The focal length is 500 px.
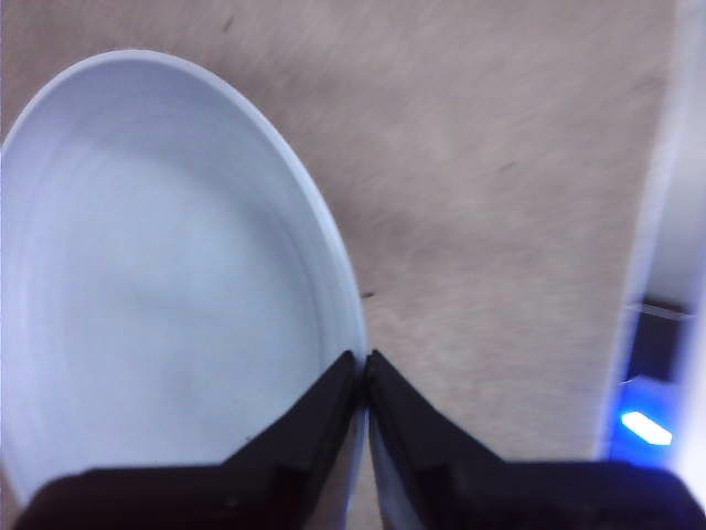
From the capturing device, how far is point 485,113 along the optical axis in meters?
0.265

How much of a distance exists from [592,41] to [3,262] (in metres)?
0.293

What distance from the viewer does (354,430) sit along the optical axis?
0.382ft

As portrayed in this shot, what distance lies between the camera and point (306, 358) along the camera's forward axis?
0.552ft

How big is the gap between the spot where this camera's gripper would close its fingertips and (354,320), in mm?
29

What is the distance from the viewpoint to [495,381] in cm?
25.6

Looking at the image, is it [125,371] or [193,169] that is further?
[125,371]

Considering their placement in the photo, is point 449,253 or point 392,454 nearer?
point 392,454

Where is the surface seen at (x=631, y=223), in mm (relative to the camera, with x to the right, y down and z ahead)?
(131, -20, 245)

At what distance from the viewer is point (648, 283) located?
0.248m

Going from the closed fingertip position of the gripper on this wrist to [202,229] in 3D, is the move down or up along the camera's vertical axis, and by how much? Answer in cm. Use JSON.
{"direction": "up", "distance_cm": 4.0}

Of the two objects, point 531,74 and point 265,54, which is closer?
point 531,74

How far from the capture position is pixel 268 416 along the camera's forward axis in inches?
6.88

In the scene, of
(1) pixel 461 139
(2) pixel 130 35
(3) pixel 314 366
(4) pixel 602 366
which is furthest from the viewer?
(2) pixel 130 35

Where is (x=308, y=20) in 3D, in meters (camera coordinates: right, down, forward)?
(-0.031, -0.143, 0.293)

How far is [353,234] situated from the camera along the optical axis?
0.277m

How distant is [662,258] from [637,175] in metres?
0.043

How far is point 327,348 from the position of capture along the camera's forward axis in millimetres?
164

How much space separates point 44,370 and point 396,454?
19.0cm

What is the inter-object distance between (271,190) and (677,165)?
199mm

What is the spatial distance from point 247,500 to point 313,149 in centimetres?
25.0

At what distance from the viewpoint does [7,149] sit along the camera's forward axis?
19.4 cm

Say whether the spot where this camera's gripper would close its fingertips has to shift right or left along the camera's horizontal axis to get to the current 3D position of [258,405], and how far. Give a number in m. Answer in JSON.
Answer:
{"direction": "left", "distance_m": 0.036}

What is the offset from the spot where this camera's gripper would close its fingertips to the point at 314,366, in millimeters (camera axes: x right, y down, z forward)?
(-15, 7, 34)

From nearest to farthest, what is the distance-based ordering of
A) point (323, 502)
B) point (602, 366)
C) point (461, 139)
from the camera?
point (323, 502), point (602, 366), point (461, 139)

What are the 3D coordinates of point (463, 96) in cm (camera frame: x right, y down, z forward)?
(5.5, -9.0, 26.8)

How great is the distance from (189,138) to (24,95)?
23.7 cm
